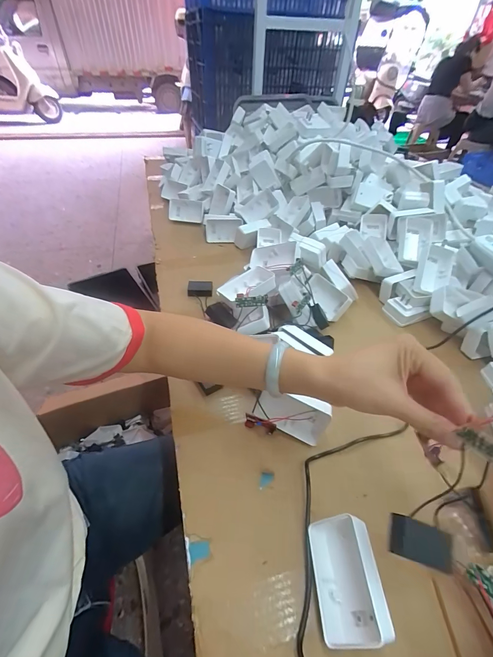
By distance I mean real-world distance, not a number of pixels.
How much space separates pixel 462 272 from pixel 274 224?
0.415 metres

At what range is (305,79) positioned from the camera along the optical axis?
4.466 ft

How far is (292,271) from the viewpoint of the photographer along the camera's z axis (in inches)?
19.58

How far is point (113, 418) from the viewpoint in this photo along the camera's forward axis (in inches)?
42.88

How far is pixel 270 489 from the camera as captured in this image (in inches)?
13.85

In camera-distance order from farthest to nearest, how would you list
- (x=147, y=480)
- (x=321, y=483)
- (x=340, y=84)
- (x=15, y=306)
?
(x=340, y=84) > (x=147, y=480) > (x=321, y=483) > (x=15, y=306)

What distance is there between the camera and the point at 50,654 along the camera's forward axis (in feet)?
0.933

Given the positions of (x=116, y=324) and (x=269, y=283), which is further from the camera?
(x=269, y=283)

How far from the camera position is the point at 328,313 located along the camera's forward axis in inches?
23.10

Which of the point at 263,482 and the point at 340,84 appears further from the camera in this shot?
the point at 340,84

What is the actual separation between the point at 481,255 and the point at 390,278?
15.3 centimetres

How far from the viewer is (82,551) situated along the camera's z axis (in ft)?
1.146

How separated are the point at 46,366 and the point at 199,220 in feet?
2.074

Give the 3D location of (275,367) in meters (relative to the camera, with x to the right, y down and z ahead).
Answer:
(0.028, 0.038, 0.293)

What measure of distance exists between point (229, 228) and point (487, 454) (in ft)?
2.111

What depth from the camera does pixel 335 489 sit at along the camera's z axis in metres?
0.353

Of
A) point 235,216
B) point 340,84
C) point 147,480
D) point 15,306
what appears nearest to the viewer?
point 15,306

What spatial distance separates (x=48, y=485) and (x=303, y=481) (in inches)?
10.33

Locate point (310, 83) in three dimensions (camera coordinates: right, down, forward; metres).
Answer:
(0.286, -1.103, 1.355)

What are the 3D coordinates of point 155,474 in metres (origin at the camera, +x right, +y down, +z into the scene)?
(-0.146, 0.235, 0.485)

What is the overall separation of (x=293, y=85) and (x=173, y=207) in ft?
3.697

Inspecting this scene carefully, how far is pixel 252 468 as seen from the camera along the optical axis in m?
0.367
